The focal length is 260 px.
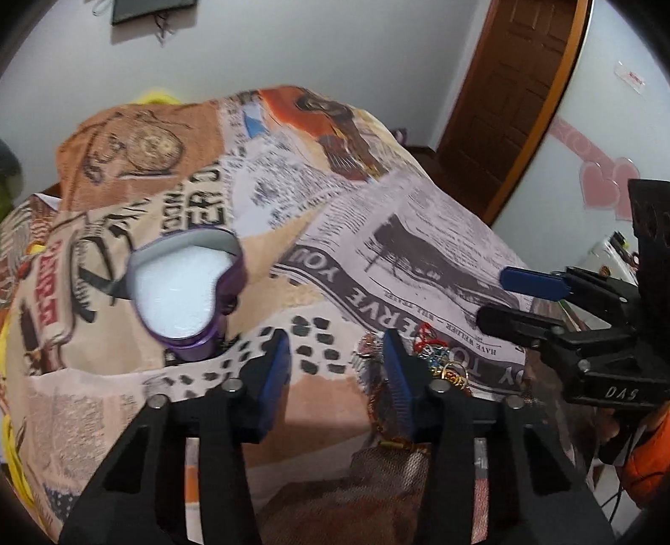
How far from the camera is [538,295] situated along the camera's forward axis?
5.80 inches

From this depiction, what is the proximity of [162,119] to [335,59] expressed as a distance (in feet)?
3.838

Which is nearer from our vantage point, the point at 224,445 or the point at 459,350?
the point at 224,445

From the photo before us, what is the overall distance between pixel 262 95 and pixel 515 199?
1.161 metres

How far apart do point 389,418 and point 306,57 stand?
1.538 m

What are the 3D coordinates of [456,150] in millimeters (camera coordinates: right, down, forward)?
(982, -987, 1774)

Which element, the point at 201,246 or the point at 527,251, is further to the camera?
the point at 527,251

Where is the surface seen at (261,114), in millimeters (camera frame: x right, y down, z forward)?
(-190, -409, 563)

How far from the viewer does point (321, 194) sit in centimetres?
26.1

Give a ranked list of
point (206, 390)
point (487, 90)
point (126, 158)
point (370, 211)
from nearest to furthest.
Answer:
point (206, 390) < point (370, 211) < point (126, 158) < point (487, 90)

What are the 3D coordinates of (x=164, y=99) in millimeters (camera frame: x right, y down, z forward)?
(-815, -820, 828)

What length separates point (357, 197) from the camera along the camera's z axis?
27.7 centimetres

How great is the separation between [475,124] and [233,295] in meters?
2.101

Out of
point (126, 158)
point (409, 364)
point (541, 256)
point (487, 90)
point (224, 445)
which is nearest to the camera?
point (224, 445)

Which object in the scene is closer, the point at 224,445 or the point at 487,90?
the point at 224,445

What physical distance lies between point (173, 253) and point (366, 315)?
16.3cm

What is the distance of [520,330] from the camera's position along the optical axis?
106 millimetres

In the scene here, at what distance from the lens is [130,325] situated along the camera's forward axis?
16.0cm

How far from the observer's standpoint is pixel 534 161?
0.841m

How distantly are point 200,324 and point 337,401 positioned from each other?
0.313 feet

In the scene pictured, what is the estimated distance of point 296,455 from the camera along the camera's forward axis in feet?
0.336

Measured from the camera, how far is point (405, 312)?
0.179m

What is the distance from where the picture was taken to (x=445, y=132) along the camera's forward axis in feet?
5.920
